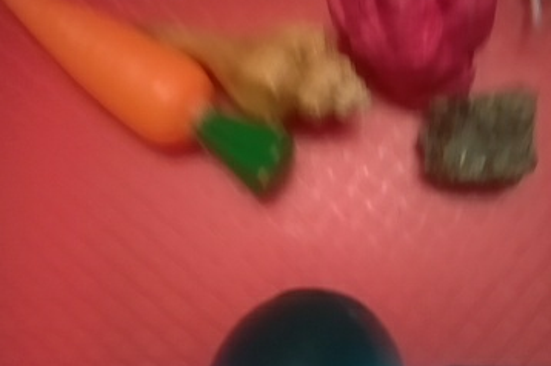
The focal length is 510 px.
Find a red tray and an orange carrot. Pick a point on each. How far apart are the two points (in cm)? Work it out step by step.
Red tray: at (8, 245), depth ≈ 18.3 cm
Orange carrot: at (148, 83), depth ≈ 16.1 cm
Gap in the image plane ≈ 7.8 cm
Depth gap = 18.3 − 16.1 = 2.2 cm
Total distance = √(gap in the image plane² + depth gap²) = √(7.8² + 2.2²) = 8.1 cm
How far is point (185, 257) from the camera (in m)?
0.177
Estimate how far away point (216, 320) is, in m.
0.175
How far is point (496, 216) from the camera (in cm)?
16.8
